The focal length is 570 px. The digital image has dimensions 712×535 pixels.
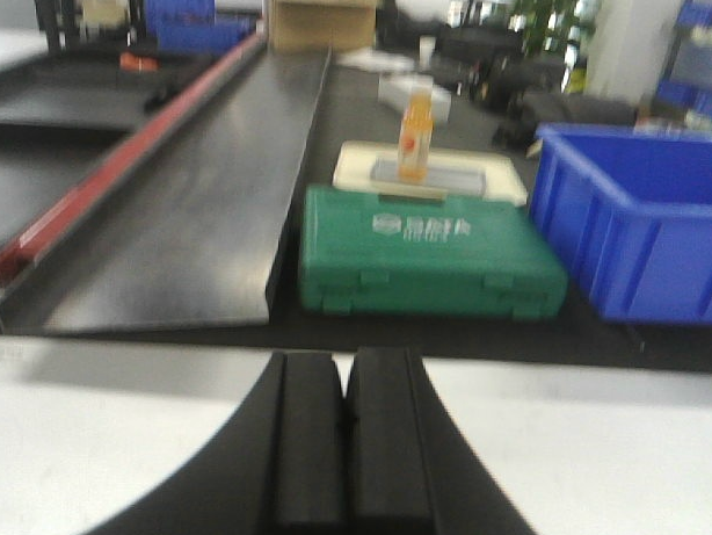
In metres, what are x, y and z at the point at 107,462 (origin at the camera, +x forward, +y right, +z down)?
(0.567, -0.243, 0.190)

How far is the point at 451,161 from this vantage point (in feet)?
4.272

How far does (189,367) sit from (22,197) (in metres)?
0.790

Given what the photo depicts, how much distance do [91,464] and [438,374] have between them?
395 millimetres

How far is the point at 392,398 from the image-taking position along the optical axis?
9.8 centimetres

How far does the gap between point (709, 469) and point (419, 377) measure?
651 millimetres

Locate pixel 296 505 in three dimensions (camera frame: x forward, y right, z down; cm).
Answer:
(7.9, -0.8, 3.2)

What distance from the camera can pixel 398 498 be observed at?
7.8 cm

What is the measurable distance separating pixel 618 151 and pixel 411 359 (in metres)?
1.006

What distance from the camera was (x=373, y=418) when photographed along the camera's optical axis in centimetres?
9.4

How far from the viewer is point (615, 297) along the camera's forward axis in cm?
75.4

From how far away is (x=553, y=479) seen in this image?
59.3cm

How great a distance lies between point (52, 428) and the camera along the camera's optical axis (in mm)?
596

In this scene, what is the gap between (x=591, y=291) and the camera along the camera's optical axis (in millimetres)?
780

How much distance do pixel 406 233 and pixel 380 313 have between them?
122mm

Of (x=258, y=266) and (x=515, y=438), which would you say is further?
(x=258, y=266)

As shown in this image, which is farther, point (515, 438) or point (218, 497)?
point (515, 438)

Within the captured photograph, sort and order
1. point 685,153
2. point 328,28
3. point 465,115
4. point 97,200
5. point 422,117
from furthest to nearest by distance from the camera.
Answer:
point 328,28 → point 465,115 → point 422,117 → point 685,153 → point 97,200

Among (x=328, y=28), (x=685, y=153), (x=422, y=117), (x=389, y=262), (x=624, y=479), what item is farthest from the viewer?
(x=328, y=28)

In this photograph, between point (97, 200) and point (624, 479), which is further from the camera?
point (97, 200)

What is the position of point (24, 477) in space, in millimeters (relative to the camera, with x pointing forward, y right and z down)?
(544, -311, 197)

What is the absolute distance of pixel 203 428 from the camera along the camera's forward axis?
2.012ft

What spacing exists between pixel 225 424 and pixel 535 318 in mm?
722
